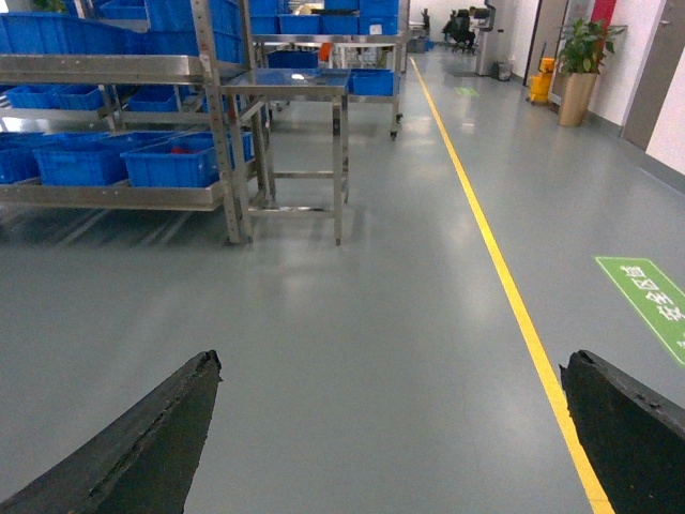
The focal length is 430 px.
Estimate the camera's range to the surface at 64,69. I need it in m. Answer in a sentence. The distance from the camera to the surface at 64,69 is 1.68 m.
Depth check: which is nearer the camera, the surface at 663,312 or the surface at 611,395? Answer in a sentence. Of the surface at 663,312 and the surface at 611,395, the lower depth value goes to the surface at 611,395.
Estimate the camera's range to the surface at 204,82. I need it in m. Answer in a sentence. The distance between the lens and the surface at 204,82 is 1.78 m.
